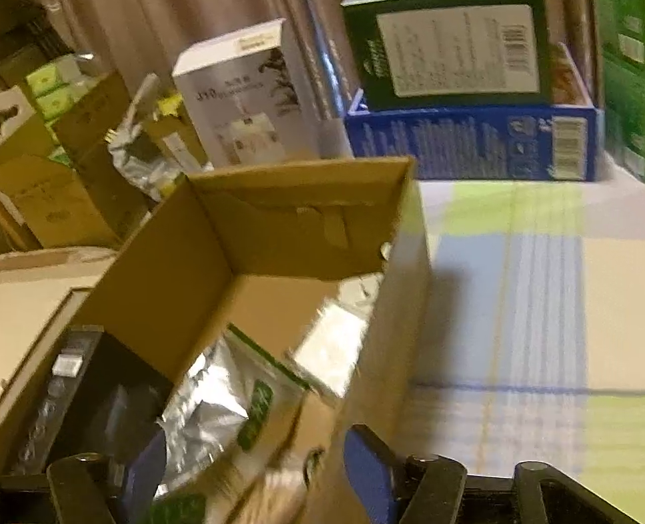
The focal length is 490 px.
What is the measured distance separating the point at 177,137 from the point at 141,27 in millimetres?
756

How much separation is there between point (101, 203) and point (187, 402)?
992mm

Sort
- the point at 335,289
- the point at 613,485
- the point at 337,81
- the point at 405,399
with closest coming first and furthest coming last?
the point at 613,485, the point at 405,399, the point at 335,289, the point at 337,81

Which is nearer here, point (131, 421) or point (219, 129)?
point (131, 421)

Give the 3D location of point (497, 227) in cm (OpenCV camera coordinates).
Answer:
(17.6, -3.8, 47.9)

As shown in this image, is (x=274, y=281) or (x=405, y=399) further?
(x=274, y=281)

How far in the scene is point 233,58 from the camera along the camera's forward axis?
52.7 centimetres

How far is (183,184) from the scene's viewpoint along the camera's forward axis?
43.7 centimetres

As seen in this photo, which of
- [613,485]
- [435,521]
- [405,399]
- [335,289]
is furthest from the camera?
[335,289]

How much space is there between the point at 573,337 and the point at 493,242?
13.2 cm

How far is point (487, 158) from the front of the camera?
1.705ft

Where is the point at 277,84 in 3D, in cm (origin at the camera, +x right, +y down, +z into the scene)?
(-4.7, -20.6, 54.9)

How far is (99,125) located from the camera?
118.6 cm

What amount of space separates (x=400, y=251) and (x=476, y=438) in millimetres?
142

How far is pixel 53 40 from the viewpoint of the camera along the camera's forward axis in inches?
64.59

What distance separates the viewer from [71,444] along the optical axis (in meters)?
0.262

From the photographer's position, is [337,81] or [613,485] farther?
[337,81]

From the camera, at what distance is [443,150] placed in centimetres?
53.0

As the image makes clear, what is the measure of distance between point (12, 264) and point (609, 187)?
4.815 feet

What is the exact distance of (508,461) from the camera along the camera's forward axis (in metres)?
0.303

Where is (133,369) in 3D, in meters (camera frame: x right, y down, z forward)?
(-0.128, 0.072, 0.315)

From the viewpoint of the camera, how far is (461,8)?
1.370 feet

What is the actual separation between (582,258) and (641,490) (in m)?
0.225
